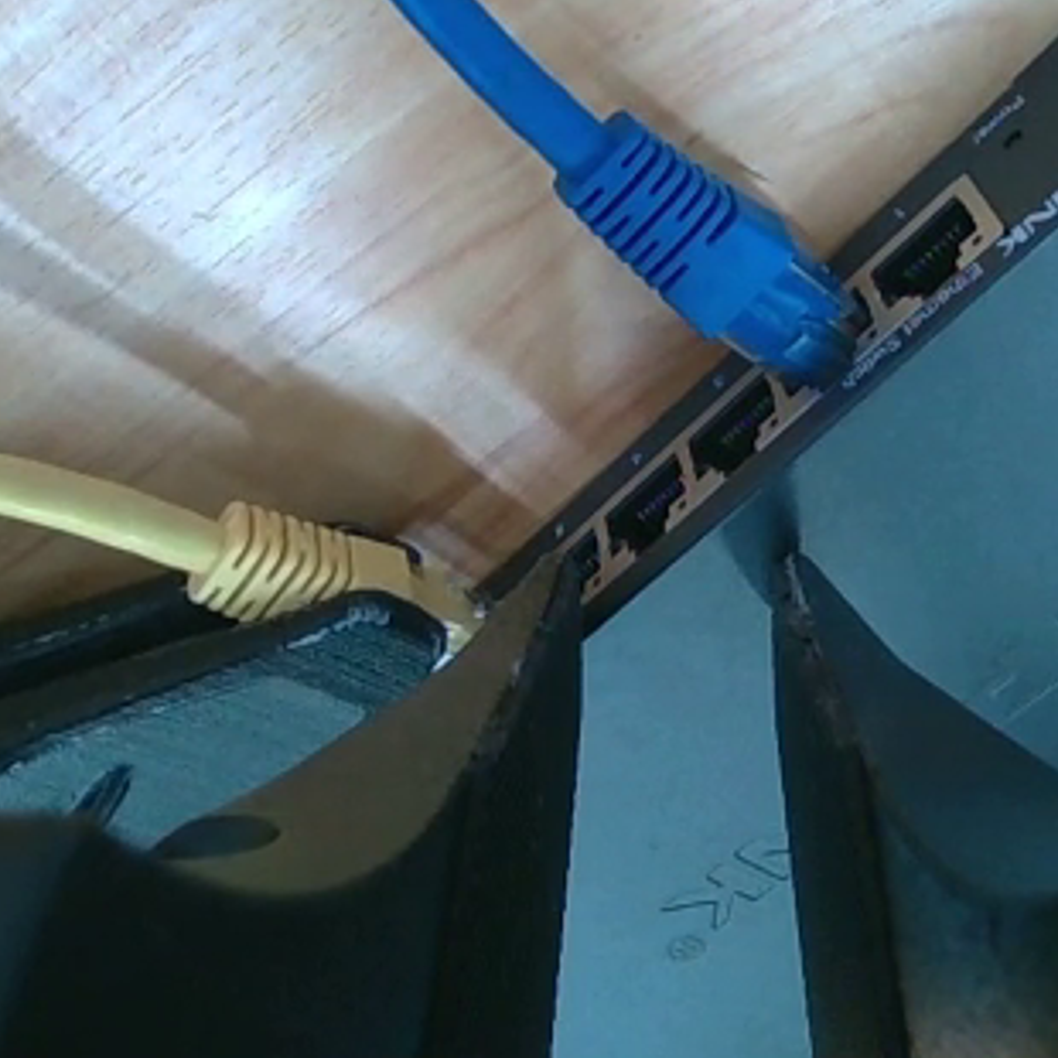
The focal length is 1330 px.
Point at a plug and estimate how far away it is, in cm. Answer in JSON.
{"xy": [697, 240], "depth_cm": 13.1}
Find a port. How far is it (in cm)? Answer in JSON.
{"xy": [721, 445], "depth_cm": 15.3}
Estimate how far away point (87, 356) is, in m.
0.148
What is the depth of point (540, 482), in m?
0.168
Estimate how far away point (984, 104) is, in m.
0.145
